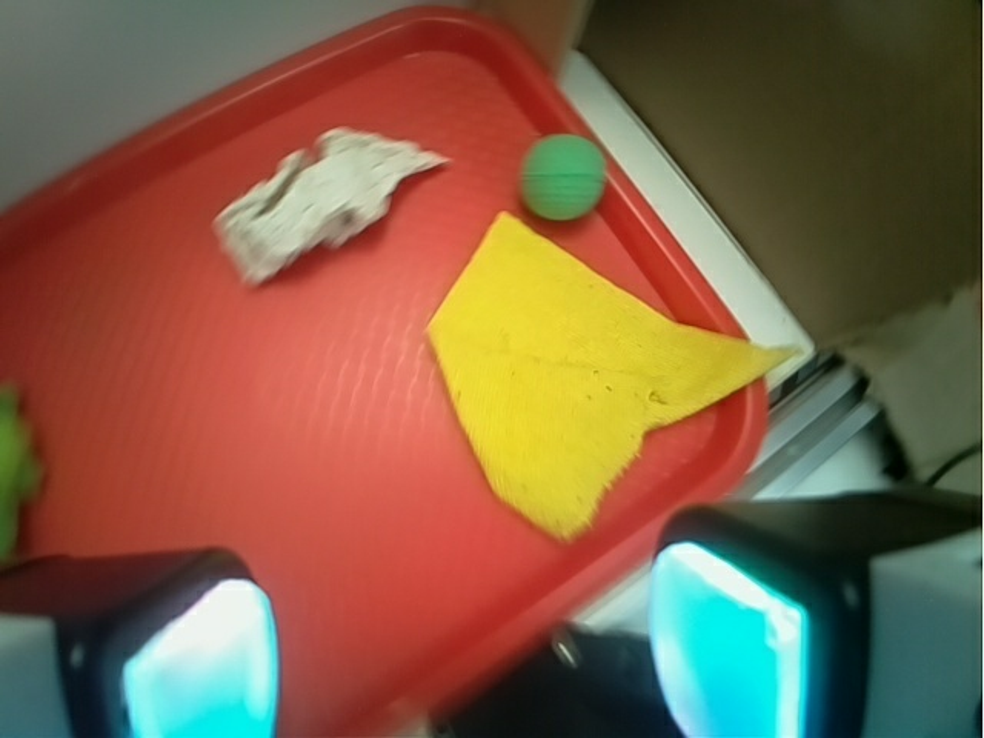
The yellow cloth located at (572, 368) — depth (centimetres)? About 24.9 centimetres.
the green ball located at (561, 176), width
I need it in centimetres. About 4.2 centimetres.
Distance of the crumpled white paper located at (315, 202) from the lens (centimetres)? About 25.1 centimetres.
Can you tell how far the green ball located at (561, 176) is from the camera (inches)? About 9.5 inches.
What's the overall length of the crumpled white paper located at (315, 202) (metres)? About 0.109 metres.
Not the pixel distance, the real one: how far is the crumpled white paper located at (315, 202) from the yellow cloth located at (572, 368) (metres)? About 0.152 metres.
